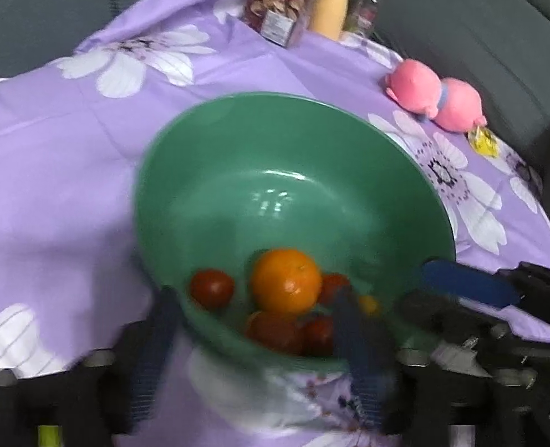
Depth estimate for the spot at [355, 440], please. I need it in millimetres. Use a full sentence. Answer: Along the camera's viewing axis, the spot at [355, 440] is 160 mm out.
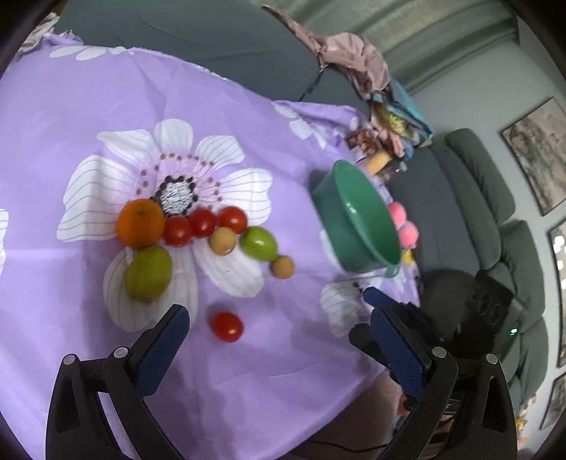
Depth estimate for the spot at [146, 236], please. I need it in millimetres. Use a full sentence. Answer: Along the camera's viewing axis, the spot at [146, 236] is 144 mm out.
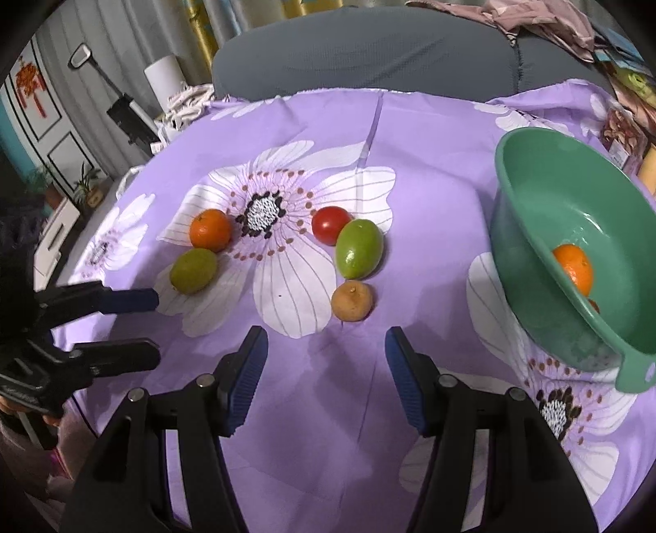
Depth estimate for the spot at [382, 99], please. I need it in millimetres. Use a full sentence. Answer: Along the camera's viewing axis, the spot at [382, 99] is 355 mm out.
